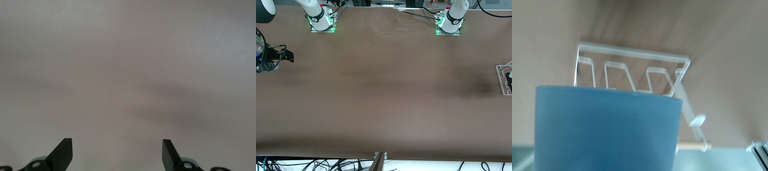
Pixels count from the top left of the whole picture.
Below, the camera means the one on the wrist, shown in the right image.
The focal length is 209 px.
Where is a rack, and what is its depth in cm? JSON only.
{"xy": [631, 62], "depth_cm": 41.8}
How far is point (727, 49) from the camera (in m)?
0.429
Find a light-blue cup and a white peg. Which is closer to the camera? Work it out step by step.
Light-blue cup: pixel (605, 165), depth ≈ 8.0 cm
White peg: pixel (696, 121), depth ≈ 33.3 cm
Compare the depths: 8.0 < 33.3
Closer to the camera: light-blue cup
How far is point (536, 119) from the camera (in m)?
0.092
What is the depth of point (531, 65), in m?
0.392
